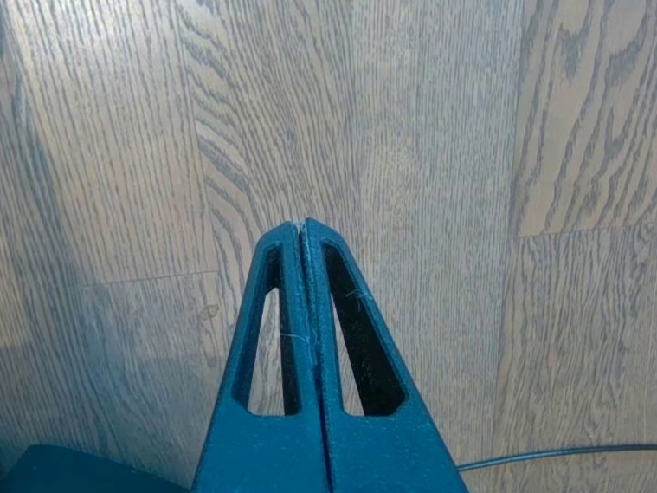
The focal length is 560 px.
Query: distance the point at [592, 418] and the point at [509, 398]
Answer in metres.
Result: 0.092 metres
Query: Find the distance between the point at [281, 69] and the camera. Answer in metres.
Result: 0.426 metres
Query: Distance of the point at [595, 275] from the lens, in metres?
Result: 0.523 metres
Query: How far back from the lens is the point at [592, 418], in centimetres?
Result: 58.6 centimetres
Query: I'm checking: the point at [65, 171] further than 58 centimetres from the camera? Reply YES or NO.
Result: NO
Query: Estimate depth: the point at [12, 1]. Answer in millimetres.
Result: 383 millimetres
